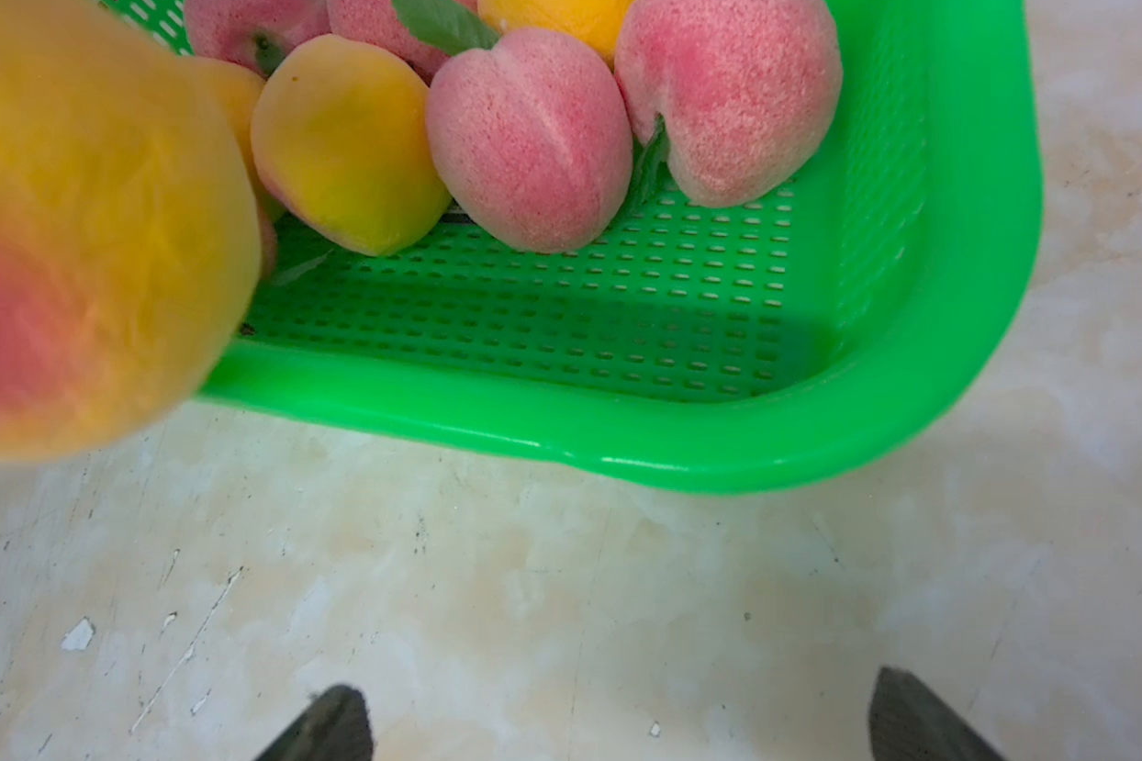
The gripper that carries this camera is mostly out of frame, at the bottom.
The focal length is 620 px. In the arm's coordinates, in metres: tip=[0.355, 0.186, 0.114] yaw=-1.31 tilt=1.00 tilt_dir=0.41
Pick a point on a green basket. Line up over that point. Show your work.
Green basket: pixel (733, 350)
Where the gripper would land: (701, 734)
Offset right in the picture ≈ 0.019 m
Offset up in the picture ≈ 0.114 m
Picture right, in the arm's axes = (cos(yaw), sin(yaw)) = (cos(-1.31), sin(-1.31)) = (0.258, -0.966)
Picture up, in the arm's axes = (-sin(yaw), cos(yaw)) = (0.966, 0.258)
Move = offset right · picture right + offset up · picture up = 0.019 · (0.258, -0.966) + 0.114 · (0.966, 0.258) = (0.115, 0.011) m
New position = tip + move = (0.355, 0.186) + (0.115, 0.011) = (0.470, 0.197) m
Length of the move = √(0.115² + 0.011²) = 0.116 m
Already lined up (within 0.02 m)? 0.116 ≥ 0.02, so no
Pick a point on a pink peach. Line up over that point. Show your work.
Pink peach: pixel (524, 120)
Where the gripper would land: (701, 734)
Offset right in the picture ≈ -0.039 m
Offset up in the picture ≈ 0.163 m
Picture right, in the arm's axes = (cos(yaw), sin(yaw)) = (cos(-1.31), sin(-1.31)) = (0.258, -0.966)
Picture up, in the arm's axes = (-sin(yaw), cos(yaw)) = (0.966, 0.258)
Move = offset right · picture right + offset up · picture up = -0.039 · (0.258, -0.966) + 0.163 · (0.966, 0.258) = (0.147, 0.080) m
New position = tip + move = (0.355, 0.186) + (0.147, 0.080) = (0.502, 0.266) m
Length of the move = √(0.147² + 0.080²) = 0.167 m
Already lined up (within 0.02 m)? 0.167 ≥ 0.02, so no
